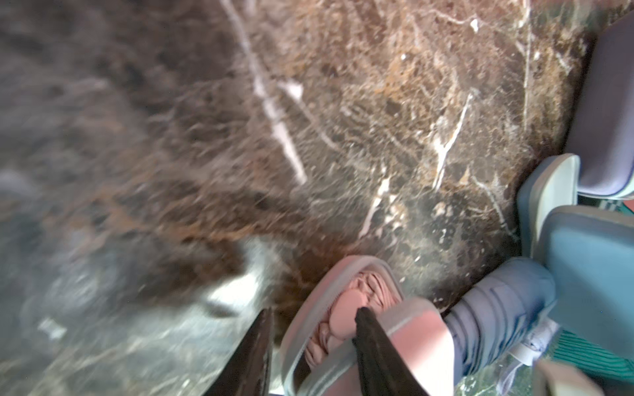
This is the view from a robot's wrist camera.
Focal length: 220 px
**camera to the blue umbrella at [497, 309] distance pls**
The camera is 20.1 cm from the blue umbrella at [497, 309].

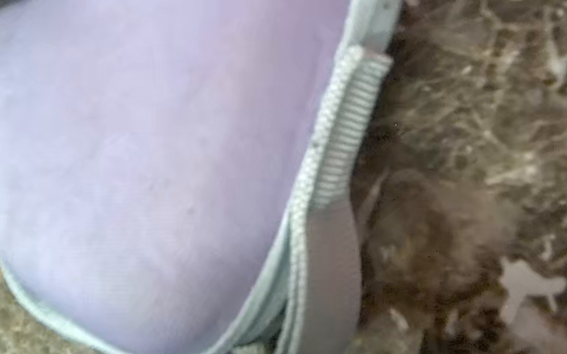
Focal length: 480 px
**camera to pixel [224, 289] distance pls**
The camera is 8.3 cm from pixel [224, 289].

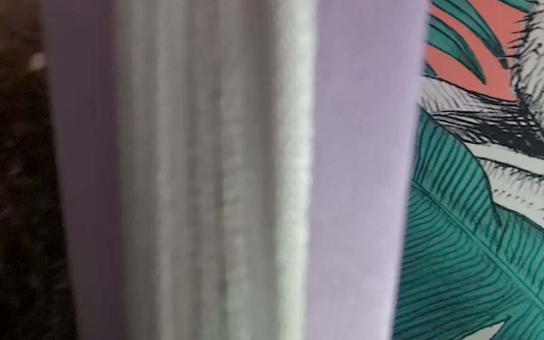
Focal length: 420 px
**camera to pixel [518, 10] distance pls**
The camera is 59.2 cm from pixel [518, 10].

